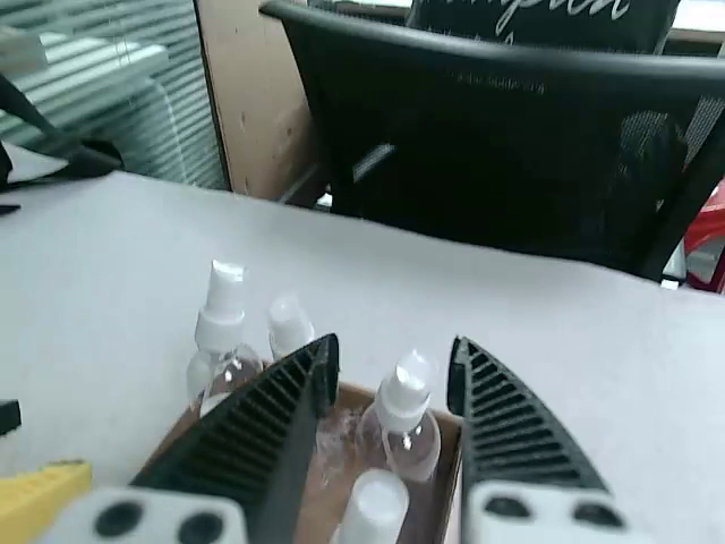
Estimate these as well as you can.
Does pixel (400,348) sit beyond the 0.2 m mark from the camera?
A. No
B. Yes
B

Guess how far pixel (551,423) is from the lens.
A. 0.019 m
B. 0.096 m
C. 0.056 m
D. 0.033 m
B

Q: distance between pixel (479,273) and pixel (551,423)?
A. 0.425 m
B. 0.785 m
A

Can you estimate how far pixel (74,392) is from pixel (585,331)?
A. 0.420 m
B. 2.032 m
C. 0.191 m
D. 0.924 m
A

